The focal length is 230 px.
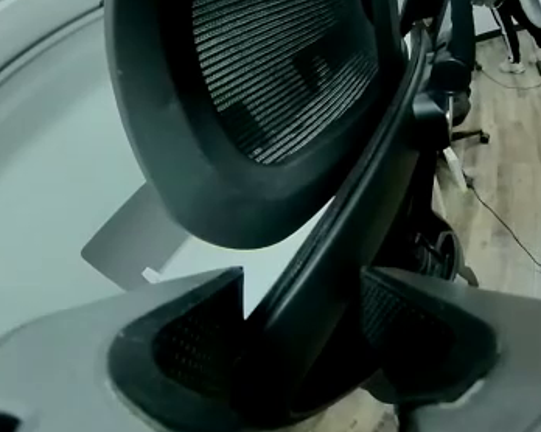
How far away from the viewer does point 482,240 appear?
84.5cm

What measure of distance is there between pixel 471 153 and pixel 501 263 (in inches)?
28.40

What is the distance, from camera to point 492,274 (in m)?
0.754

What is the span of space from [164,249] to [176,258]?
0.059 m

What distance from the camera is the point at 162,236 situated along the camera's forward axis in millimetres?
858

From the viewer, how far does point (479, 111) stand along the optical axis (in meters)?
1.180

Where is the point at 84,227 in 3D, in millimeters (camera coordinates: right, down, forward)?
(-770, 83, 874)

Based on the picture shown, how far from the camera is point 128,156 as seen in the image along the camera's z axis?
945mm

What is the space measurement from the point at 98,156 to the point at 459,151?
6.346ft

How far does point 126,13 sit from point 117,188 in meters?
1.047

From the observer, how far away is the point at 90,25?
0.690m

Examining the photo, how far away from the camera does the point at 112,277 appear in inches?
30.23

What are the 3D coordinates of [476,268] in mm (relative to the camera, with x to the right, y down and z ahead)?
(861, 273, 810)

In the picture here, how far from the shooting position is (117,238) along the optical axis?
30.48 inches

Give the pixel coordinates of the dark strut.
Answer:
(376, 149)
